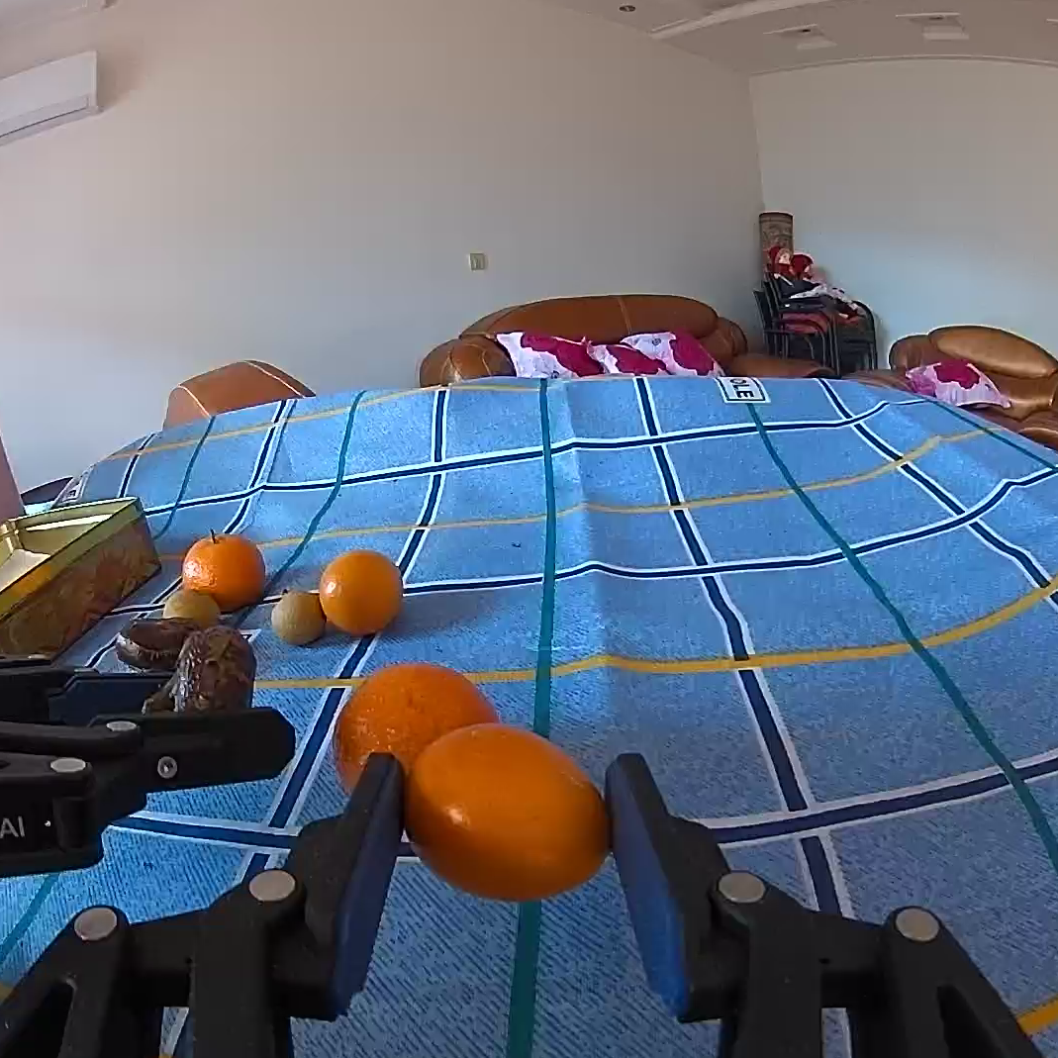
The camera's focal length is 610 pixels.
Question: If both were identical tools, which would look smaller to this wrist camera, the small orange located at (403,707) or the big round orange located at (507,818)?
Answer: the small orange

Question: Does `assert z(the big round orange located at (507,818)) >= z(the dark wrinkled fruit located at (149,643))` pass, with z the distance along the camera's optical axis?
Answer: no

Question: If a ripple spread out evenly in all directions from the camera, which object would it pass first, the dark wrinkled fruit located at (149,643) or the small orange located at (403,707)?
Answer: the small orange

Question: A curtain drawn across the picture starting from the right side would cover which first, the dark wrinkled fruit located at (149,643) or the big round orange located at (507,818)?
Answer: the big round orange

